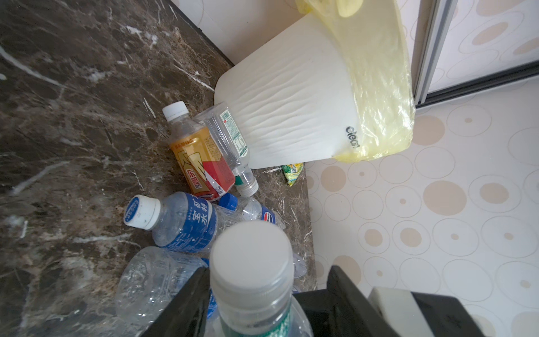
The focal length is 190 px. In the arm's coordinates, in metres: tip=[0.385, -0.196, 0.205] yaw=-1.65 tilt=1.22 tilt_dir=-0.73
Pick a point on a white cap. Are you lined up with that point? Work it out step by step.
White cap: pixel (141, 215)
Going straight down, the gripper lands at: (96, 264)
Gap right in the image ~ 0.009 m
Gap up in the image ~ 0.042 m
Image right, in the arm's axes = (cos(yaw), sin(yaw)) = (cos(-1.65), sin(-1.65)) = (-0.079, -0.997)
Image up, in the arm's axes = (-sin(yaw), cos(yaw)) = (0.997, -0.079)
Move = gap right * image right + gap up * image up = 0.009 * (-0.079, -0.997) + 0.042 * (0.997, -0.079) = (0.041, -0.012) m
Goal = tip + move = (0.385, -0.196) + (0.041, -0.012) = (0.426, -0.208) m
Distance to move = sqrt(0.041**2 + (-0.012)**2) = 0.043 m
Lined up (within 0.02 m)? 0.043 >= 0.02, so no
